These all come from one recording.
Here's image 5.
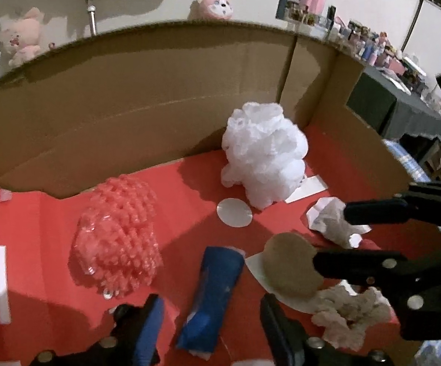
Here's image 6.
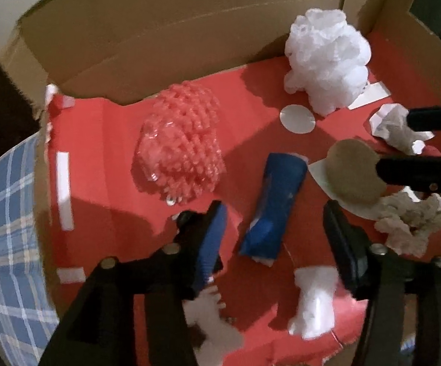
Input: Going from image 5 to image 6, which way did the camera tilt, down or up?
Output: Down.
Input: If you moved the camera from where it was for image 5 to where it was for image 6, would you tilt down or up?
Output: Down.
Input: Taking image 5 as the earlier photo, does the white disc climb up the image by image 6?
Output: Yes.
